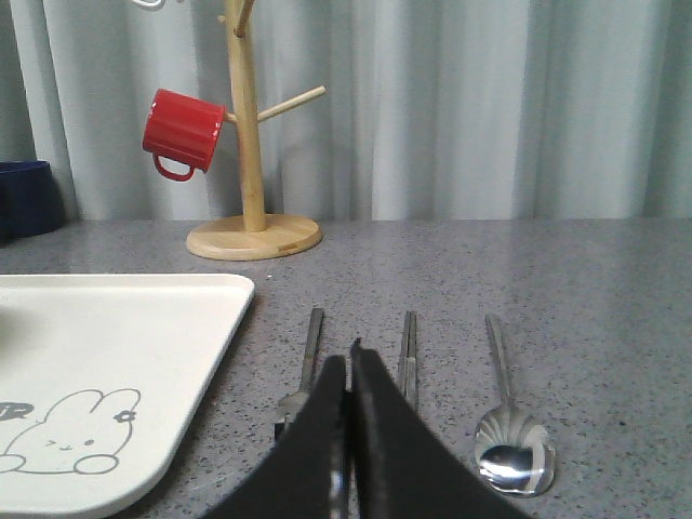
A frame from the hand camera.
If you read the photo like a line of English text, does the spoon seen at (515, 451) come after or before the middle?
After
Of the gripper's right or left sides in the wrist camera view, which one lacks the spoon seen at (515, 451)?
Left
